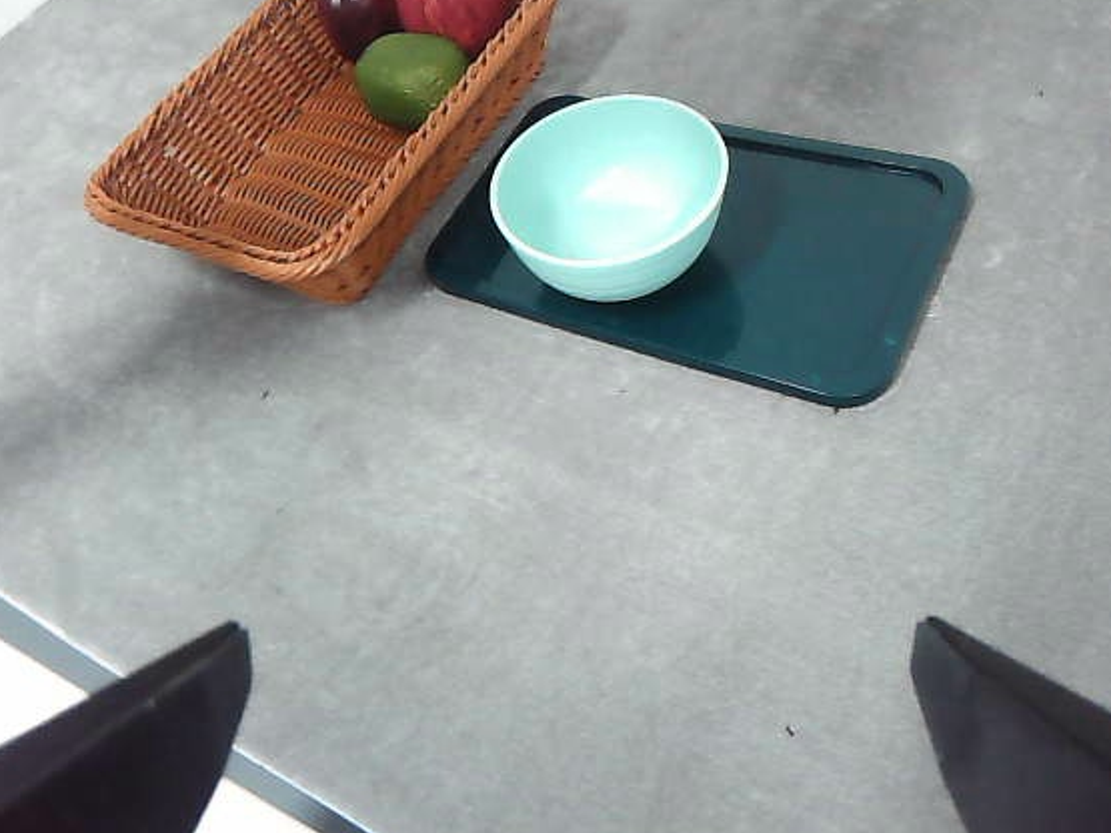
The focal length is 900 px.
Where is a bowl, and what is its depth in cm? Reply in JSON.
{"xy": [609, 193], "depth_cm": 50.3}
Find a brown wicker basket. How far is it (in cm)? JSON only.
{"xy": [307, 155], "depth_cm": 59.1}
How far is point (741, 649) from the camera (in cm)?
37.1
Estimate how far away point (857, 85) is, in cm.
54.1
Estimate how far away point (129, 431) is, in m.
0.50
